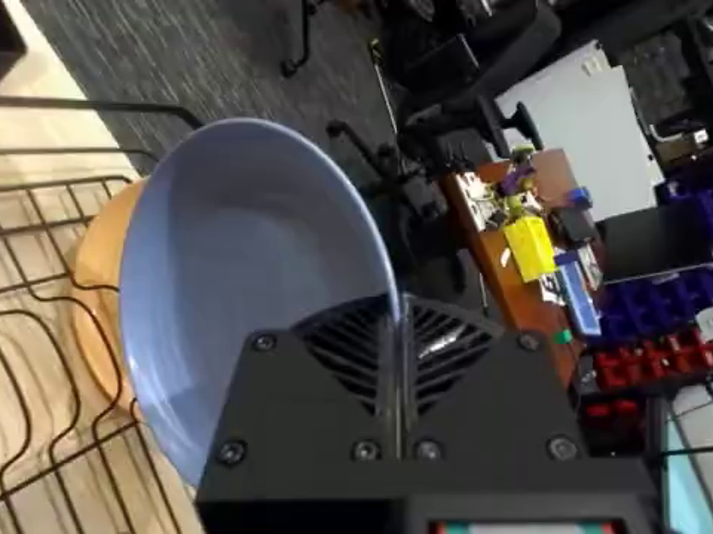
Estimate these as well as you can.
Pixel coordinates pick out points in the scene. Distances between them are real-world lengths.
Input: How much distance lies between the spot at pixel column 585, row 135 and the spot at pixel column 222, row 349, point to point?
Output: about 11.0 feet
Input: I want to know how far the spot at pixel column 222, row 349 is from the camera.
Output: about 0.8 feet
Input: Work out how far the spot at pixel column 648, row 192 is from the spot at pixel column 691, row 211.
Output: about 2.4 feet
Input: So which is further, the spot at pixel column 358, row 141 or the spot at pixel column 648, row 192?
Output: the spot at pixel column 648, row 192
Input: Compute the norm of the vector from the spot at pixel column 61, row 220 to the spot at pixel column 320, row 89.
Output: about 7.3 feet
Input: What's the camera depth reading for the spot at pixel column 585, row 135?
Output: about 10.4 feet
